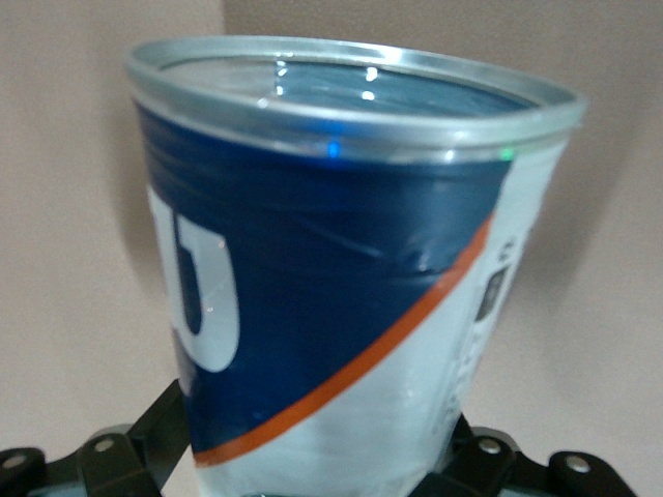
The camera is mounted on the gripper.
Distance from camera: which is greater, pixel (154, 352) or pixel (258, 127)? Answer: Pixel (154, 352).
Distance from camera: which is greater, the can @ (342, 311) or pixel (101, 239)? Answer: Pixel (101, 239).
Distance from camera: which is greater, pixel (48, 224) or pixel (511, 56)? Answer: Pixel (48, 224).
